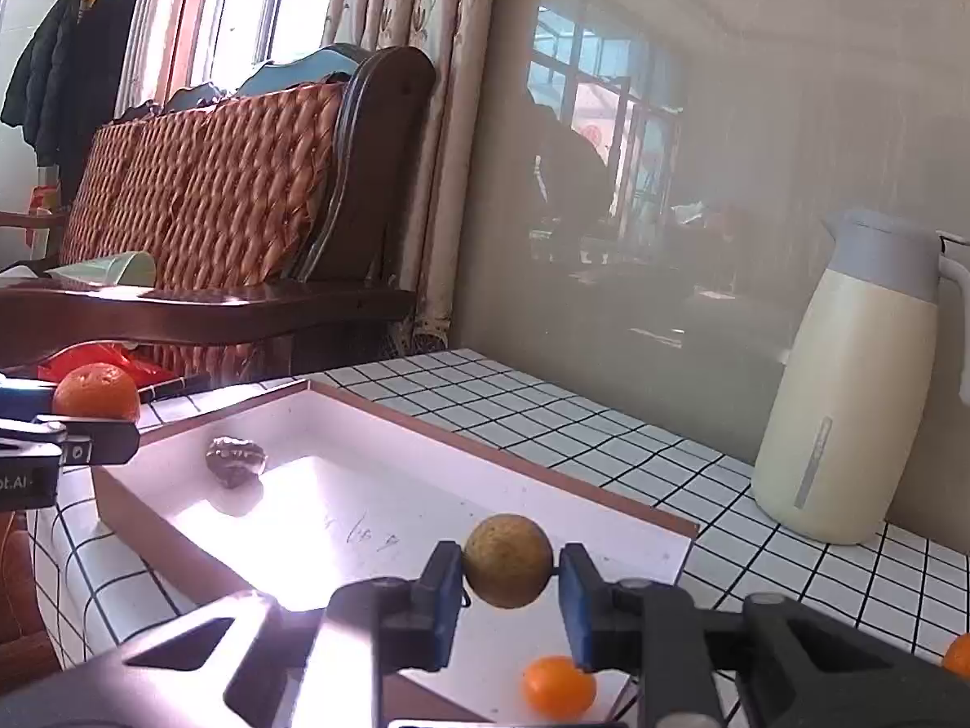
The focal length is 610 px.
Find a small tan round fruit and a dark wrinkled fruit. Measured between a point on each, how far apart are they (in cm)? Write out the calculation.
Small tan round fruit: at (508, 561), depth ≈ 13.5 cm
Dark wrinkled fruit: at (235, 461), depth ≈ 38.7 cm
Gap across the image ≈ 18.9 cm
Depth gap = 38.7 - 13.5 = 25.2 cm
Total distance = sqrt(gap across the image^2 + depth gap^2) = sqrt(18.9^2 + 25.2^2) = 31.5 cm
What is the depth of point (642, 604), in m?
0.10
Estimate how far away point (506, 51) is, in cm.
73.7
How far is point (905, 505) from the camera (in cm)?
52.1
